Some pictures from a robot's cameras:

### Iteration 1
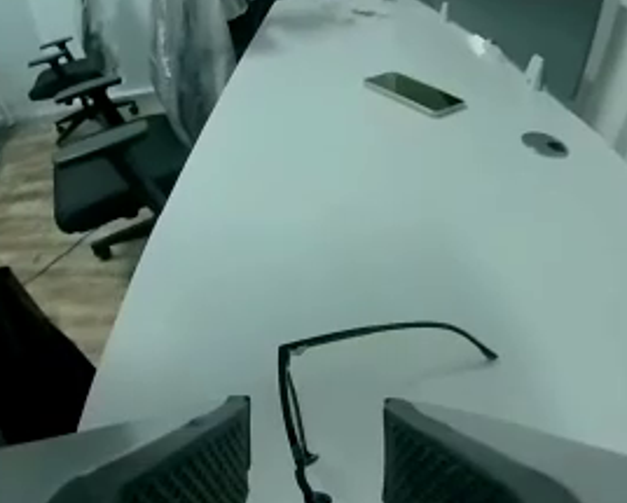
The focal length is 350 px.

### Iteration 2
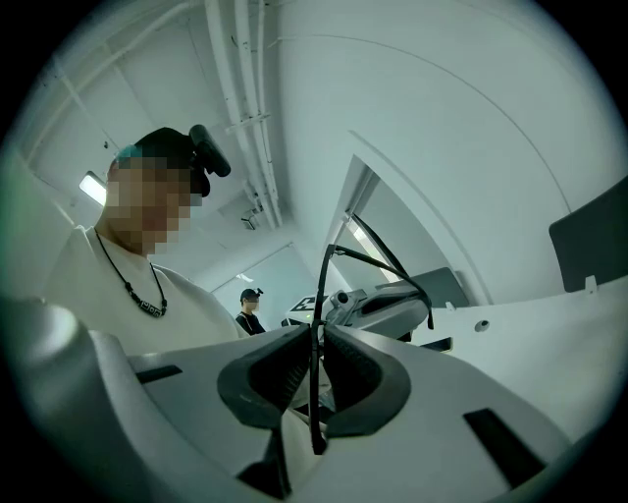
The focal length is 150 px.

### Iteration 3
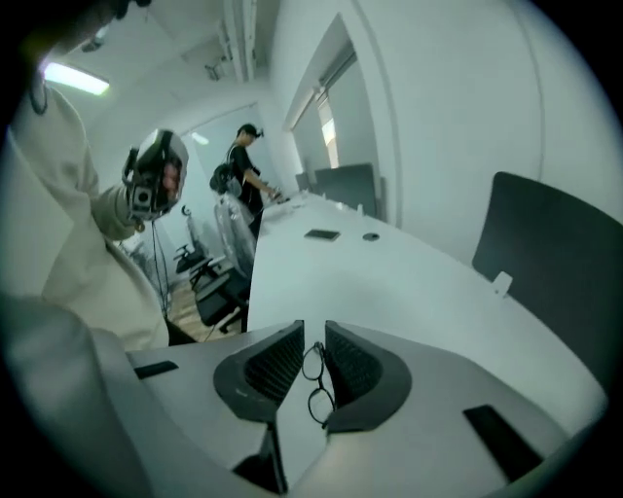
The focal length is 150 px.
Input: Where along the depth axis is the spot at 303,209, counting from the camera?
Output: ~1109 mm.
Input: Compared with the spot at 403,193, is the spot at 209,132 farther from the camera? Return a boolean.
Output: True
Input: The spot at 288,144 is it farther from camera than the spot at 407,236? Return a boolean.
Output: True
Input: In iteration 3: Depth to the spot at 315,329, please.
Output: ~297 mm.
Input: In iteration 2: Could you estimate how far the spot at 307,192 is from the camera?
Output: ~1668 mm.
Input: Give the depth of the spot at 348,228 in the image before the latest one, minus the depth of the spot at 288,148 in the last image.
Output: -486 mm.
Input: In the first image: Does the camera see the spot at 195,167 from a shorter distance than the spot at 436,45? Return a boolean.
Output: True
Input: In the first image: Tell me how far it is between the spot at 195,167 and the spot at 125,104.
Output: ~2141 mm.
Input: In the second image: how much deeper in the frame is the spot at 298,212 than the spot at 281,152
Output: ~708 mm.
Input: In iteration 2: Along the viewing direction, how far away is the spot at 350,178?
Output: ~991 mm.
